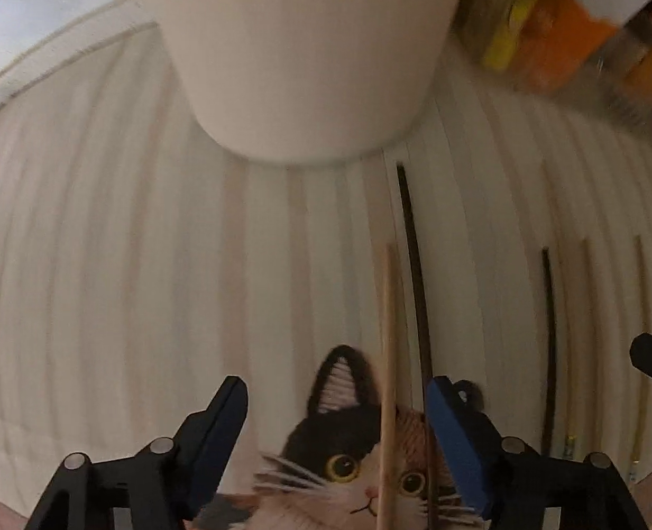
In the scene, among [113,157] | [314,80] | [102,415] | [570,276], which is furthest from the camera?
[113,157]

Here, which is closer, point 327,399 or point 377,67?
point 377,67

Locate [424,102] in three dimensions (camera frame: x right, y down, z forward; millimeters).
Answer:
(67, -114, 199)

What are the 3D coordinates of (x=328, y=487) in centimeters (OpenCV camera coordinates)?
(0.0, 11.5, 13.9)

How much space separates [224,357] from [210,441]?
0.286 ft

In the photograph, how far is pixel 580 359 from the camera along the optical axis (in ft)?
0.507

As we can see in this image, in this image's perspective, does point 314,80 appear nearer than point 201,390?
Yes

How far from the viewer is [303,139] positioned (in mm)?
155

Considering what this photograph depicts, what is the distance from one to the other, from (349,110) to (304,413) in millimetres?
149

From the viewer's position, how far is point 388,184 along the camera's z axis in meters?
0.182

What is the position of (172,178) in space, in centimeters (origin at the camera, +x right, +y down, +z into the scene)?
(-9.7, -5.6, 18.4)

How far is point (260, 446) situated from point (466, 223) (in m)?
0.168

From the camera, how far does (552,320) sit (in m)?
0.161

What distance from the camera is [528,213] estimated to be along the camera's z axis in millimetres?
179

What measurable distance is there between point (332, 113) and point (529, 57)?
0.599ft

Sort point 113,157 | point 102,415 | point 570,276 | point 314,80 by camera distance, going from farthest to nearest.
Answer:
1. point 113,157
2. point 570,276
3. point 102,415
4. point 314,80

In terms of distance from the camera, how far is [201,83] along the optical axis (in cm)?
12.5

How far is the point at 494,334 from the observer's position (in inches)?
6.30

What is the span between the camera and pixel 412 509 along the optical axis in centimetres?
13.5

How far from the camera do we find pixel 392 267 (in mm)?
169

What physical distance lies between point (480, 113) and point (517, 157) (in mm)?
42

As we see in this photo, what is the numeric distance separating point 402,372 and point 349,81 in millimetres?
140

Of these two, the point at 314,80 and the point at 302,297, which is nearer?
the point at 314,80
